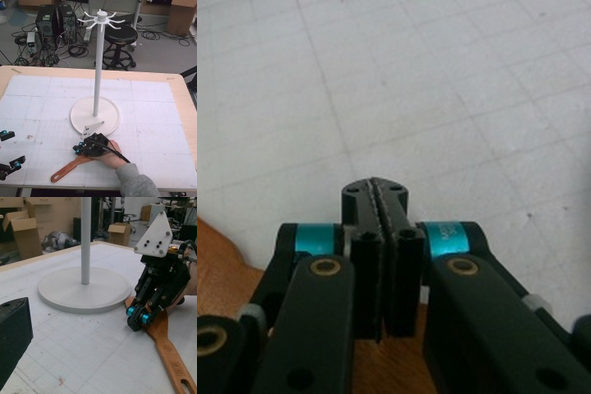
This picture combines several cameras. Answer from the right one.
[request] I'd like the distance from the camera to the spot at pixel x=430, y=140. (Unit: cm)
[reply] Roughly 13.3 cm from the viewpoint.
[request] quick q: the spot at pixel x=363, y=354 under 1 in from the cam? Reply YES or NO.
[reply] NO.
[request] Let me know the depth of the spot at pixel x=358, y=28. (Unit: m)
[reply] Roughly 0.166 m from the viewpoint.
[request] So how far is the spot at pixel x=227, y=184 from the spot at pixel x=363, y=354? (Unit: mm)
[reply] Around 78 mm, point to point.
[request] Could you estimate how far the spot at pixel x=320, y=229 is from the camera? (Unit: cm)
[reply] About 7.6 cm.
